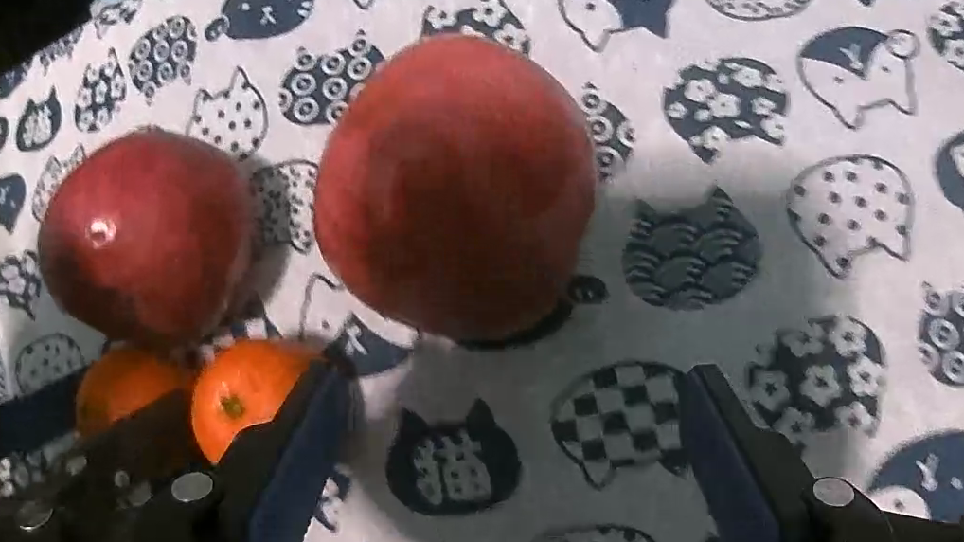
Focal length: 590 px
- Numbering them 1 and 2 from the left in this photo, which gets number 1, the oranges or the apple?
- the oranges
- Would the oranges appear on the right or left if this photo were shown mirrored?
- right
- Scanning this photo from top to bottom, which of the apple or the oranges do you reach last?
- the oranges
